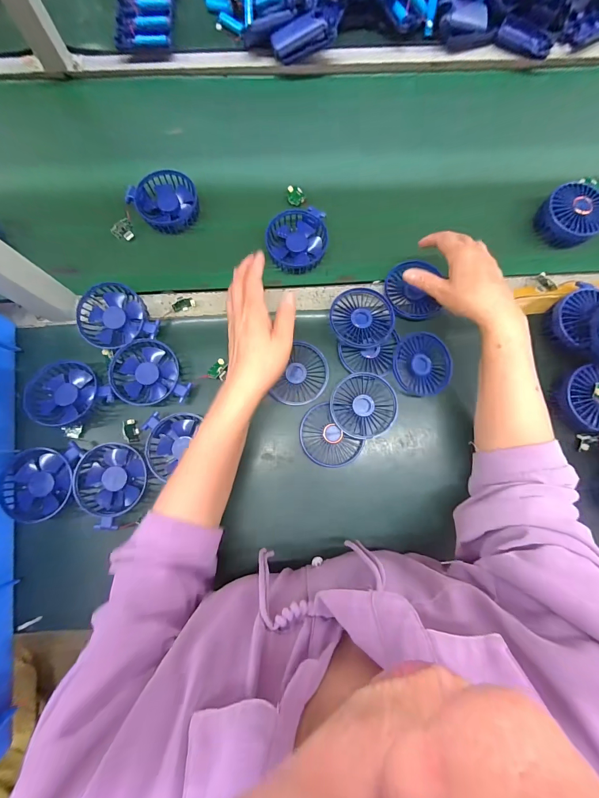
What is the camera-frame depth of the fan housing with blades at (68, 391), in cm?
42.2
